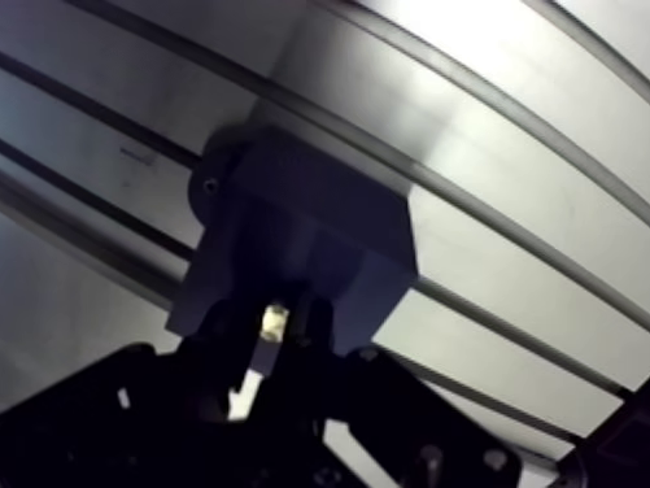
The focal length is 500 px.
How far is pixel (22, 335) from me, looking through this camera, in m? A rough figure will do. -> 0.30
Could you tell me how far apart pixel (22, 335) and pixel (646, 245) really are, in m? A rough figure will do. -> 0.40
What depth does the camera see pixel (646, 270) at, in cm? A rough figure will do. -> 23
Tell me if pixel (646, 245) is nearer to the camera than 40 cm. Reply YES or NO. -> YES.
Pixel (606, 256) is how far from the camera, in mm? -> 235
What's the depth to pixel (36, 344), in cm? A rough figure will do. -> 30
